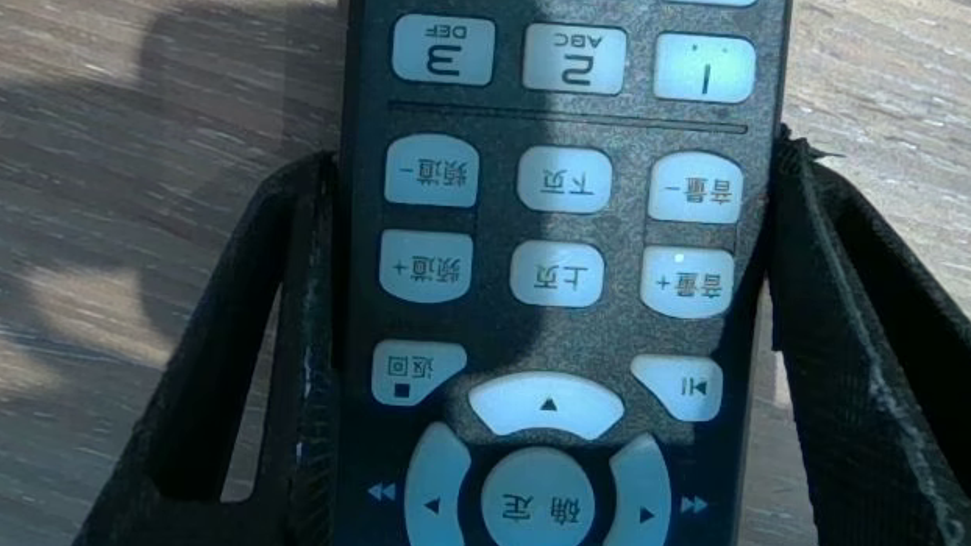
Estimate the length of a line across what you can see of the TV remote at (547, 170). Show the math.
True size ≈ 4.7 cm
Opposite edges: (341, 154), (766, 187)
Apparent size = sqrt((766 - 341)^2 + (187 - 154)^2) = 426 px
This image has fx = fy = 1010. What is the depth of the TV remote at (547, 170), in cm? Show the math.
Depth = focal length * true size / apparent size = 1010 * 4.7 / 426 = 11.1 cm
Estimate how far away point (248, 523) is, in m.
0.074
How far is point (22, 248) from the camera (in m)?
0.130
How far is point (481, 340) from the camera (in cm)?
11.1
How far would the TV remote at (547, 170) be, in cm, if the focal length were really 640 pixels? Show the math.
Depth = focal length * true size / apparent size = 640 * 4.7 / 426 = 7.1 cm
